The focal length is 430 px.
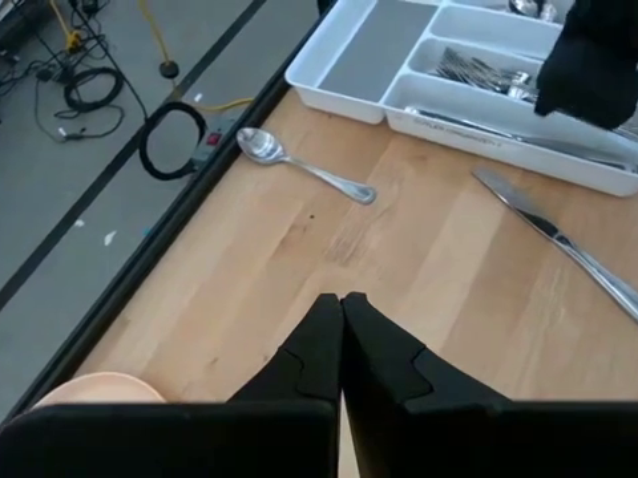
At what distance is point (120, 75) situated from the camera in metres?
2.04

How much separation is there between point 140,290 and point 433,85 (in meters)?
0.38

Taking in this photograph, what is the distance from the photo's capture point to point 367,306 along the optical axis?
3.91 inches

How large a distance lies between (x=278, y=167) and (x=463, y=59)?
24.0cm

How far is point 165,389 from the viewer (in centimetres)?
39.9

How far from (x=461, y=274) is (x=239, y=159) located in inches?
11.14

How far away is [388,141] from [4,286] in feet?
5.75

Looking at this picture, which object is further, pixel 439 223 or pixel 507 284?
pixel 439 223

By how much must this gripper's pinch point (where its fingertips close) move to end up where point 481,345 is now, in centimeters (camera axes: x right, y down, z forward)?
(13.2, 7.1, 26.0)

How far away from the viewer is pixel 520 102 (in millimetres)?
434

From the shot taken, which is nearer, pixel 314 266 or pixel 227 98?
pixel 314 266

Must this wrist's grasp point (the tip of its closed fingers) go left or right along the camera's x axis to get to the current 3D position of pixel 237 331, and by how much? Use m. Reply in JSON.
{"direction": "left", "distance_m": 0.085}

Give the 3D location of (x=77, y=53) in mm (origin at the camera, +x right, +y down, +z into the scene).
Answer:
(-1271, -977, 2211)

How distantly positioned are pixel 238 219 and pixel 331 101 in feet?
0.57

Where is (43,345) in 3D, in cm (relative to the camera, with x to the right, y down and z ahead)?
(-97.0, 37.7, 146.2)

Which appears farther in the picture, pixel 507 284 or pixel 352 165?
pixel 352 165

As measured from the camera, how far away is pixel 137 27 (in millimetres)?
2215

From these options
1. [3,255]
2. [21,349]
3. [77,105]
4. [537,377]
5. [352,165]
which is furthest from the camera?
[77,105]

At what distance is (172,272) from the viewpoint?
0.46 meters

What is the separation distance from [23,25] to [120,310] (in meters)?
2.64

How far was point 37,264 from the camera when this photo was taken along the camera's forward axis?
1.63 m

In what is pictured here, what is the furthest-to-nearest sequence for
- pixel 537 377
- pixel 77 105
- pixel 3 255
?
pixel 77 105, pixel 3 255, pixel 537 377

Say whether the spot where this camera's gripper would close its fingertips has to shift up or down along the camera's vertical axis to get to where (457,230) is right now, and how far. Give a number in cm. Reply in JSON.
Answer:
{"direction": "up", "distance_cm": 2.8}

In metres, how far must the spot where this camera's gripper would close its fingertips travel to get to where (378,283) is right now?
0.31

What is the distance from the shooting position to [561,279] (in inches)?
15.13

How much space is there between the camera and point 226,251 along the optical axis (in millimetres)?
458

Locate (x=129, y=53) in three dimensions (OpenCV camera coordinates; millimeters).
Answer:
(-950, -930, 2119)
